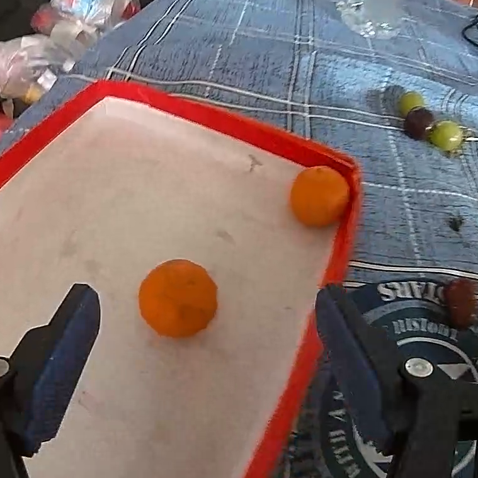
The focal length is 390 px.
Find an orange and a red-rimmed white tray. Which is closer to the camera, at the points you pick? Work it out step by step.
Orange: at (179, 305), depth ≈ 16.4 cm
Red-rimmed white tray: at (168, 444), depth ≈ 14.2 cm
Depths: 14.2 < 16.4
Closer to the camera: red-rimmed white tray
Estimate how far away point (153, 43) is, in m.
0.38
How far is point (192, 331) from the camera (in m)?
0.17
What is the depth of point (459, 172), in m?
0.27
